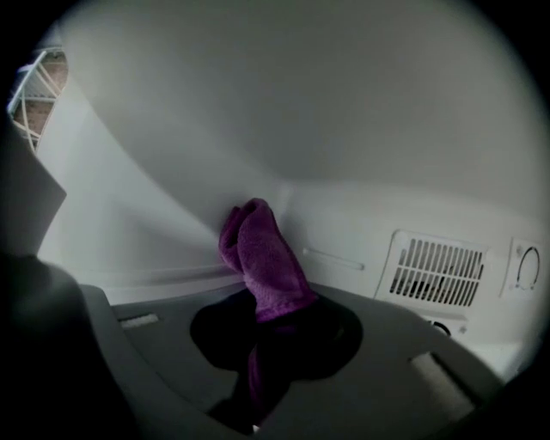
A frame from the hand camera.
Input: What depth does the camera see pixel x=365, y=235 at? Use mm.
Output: 98 mm
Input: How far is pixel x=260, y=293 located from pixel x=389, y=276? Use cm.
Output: 10 cm
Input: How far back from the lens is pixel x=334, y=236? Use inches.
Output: 4 in
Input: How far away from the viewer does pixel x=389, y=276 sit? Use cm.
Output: 8 cm
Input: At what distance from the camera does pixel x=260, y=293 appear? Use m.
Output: 0.08 m
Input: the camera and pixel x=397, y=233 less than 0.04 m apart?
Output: no
